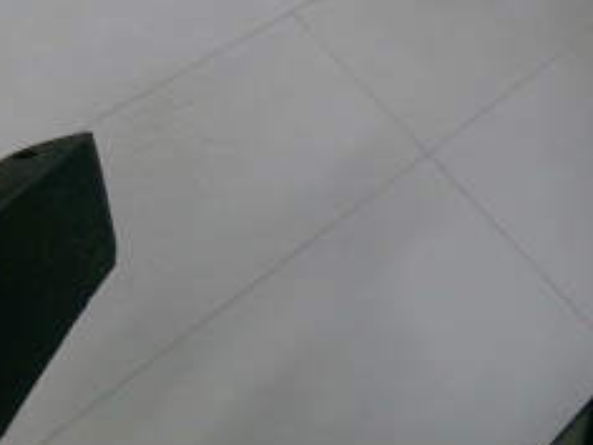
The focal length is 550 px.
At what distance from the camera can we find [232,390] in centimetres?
18.7

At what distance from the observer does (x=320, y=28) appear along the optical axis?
24.5cm

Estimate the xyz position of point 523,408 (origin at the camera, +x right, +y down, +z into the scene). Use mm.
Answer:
(80, 65, 187)

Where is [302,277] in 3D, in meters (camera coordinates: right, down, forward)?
(0.003, 0.020, 0.202)

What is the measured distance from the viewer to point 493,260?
20.7 centimetres

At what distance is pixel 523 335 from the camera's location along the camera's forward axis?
19.6cm

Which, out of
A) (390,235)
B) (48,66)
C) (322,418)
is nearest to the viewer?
(322,418)

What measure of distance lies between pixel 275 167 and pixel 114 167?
0.062 metres

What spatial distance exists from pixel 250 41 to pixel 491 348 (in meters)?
0.162

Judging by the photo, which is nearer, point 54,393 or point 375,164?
point 54,393

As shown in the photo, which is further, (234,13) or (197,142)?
(234,13)

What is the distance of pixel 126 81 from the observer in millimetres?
231

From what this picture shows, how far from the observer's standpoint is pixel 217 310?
0.647 feet

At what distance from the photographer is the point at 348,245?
207mm

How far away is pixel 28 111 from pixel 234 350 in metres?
0.127

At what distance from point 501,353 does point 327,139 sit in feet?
0.349

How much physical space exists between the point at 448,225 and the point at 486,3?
0.120 meters

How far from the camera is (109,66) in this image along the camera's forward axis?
234 millimetres

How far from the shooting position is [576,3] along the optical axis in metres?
0.256

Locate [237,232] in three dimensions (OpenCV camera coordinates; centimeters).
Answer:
(-2.2, 0.4, 20.8)

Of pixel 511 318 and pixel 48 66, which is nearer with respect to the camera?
pixel 511 318

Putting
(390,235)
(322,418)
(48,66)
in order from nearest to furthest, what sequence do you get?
(322,418) → (390,235) → (48,66)

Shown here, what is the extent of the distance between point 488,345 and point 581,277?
0.048m
